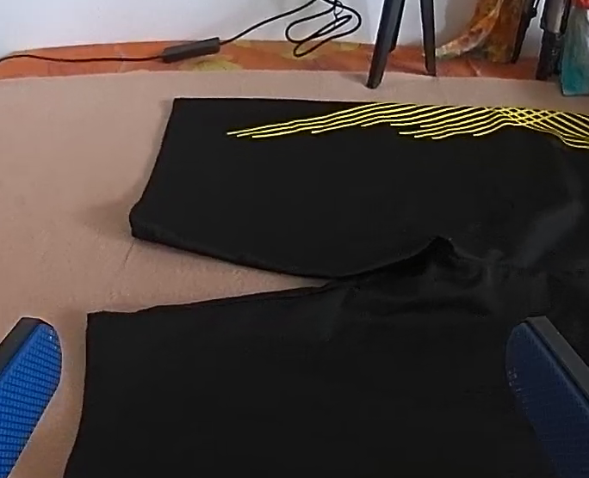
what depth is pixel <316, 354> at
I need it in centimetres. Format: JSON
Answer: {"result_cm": 27.7}
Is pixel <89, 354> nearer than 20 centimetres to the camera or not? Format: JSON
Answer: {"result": false}
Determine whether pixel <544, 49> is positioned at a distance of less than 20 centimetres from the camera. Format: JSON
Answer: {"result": false}
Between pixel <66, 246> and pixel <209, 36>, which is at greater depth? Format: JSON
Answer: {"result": "pixel <209, 36>"}
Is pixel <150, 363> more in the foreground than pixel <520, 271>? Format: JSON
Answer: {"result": true}
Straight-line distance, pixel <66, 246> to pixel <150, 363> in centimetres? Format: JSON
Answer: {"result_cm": 11.8}
